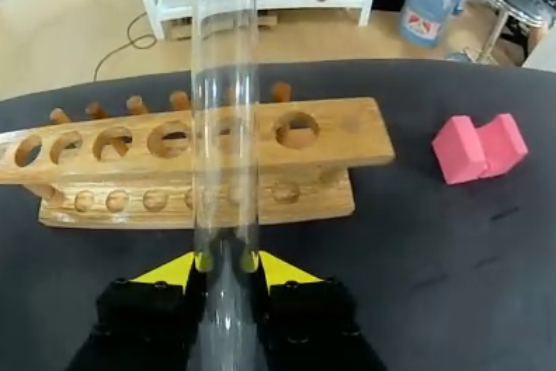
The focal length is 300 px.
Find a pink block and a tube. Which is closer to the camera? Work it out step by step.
Pink block: at (458, 151), depth ≈ 18.0 cm
Tube: at (223, 17), depth ≈ 9.8 cm
Comparison: 9.8 < 18.0
Closer to the camera: tube
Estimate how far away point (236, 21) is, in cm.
9.8
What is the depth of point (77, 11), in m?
1.896
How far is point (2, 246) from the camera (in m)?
0.197
